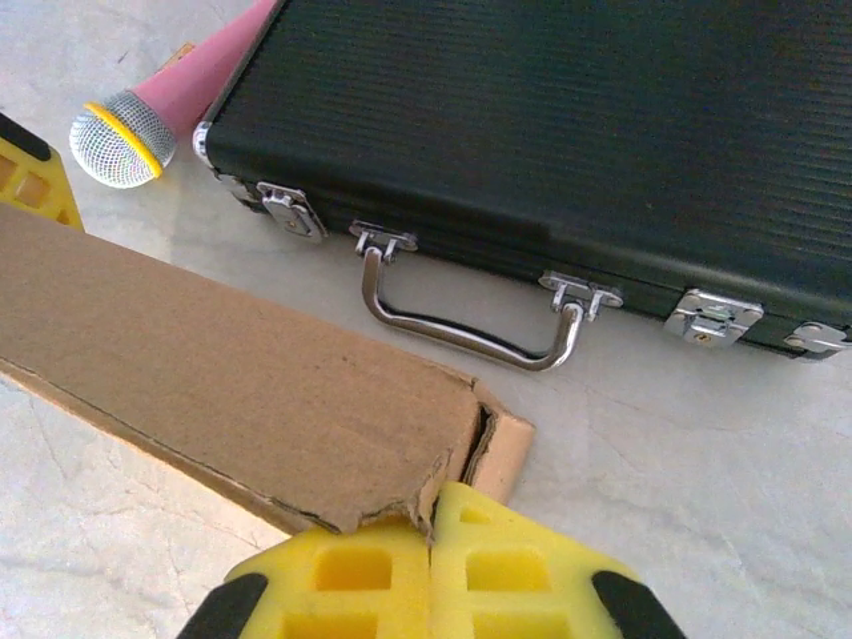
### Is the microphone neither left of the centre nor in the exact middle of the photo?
no

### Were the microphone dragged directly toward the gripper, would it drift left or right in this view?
right

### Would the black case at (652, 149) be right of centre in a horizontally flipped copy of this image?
no

